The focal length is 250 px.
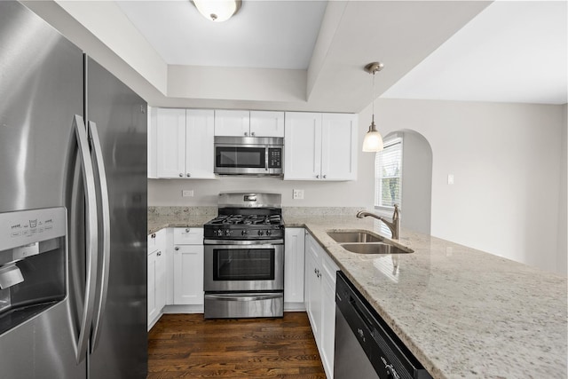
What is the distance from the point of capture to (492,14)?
173 centimetres

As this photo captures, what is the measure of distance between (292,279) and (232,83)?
2.05 meters

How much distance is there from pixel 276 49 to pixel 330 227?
166 cm

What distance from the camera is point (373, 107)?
116 inches

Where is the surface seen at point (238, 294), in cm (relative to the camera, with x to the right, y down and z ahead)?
(-45, 103, 248)

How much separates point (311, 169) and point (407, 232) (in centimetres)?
125

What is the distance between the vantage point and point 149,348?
2002mm

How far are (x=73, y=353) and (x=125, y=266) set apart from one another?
42 centimetres

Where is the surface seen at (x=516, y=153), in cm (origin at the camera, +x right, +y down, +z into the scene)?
(316, -49, 344)

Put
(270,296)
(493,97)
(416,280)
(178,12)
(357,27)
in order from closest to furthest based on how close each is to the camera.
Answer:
(416,280)
(357,27)
(178,12)
(270,296)
(493,97)

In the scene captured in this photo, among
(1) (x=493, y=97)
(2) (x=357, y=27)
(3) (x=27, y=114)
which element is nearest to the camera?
(3) (x=27, y=114)

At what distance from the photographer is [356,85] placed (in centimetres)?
213

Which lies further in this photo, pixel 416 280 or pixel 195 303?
pixel 195 303

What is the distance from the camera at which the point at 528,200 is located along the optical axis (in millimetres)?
3480

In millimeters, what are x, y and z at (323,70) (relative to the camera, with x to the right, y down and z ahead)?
(290, -873, 1862)

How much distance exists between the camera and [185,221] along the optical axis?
2.92 m

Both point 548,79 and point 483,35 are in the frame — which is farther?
point 548,79

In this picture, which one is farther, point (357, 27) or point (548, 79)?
point (548, 79)

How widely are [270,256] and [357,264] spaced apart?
142 centimetres

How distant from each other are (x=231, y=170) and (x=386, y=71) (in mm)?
1743

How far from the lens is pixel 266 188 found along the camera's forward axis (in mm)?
3162

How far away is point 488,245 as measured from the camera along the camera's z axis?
3461 mm

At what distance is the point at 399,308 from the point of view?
0.77 metres
